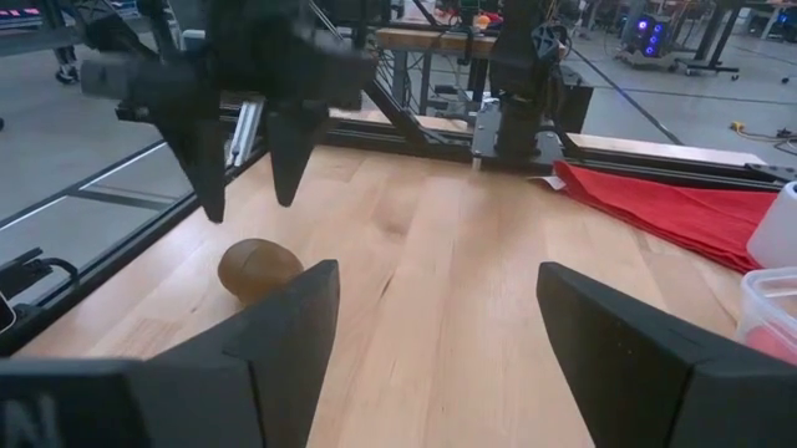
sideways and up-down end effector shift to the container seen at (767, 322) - 8.7 in right, 3.7 in down
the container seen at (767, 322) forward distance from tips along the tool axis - 4.6 in
